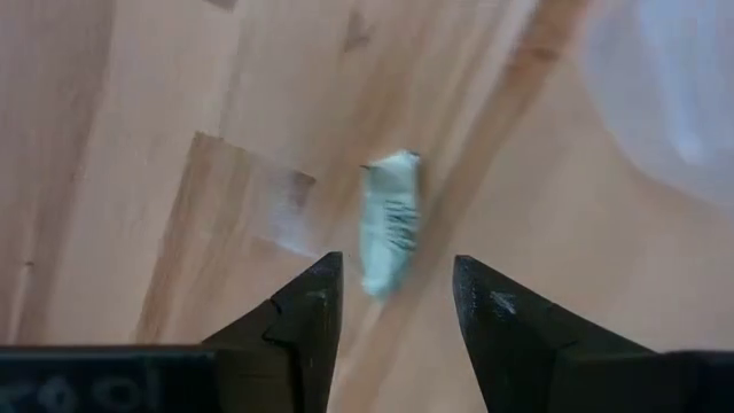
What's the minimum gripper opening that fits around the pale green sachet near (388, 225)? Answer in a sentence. The pale green sachet near (388, 225) measures 2.1 centimetres across.
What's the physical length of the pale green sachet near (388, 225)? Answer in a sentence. End to end, the pale green sachet near (388, 225) spans about 5.3 centimetres.
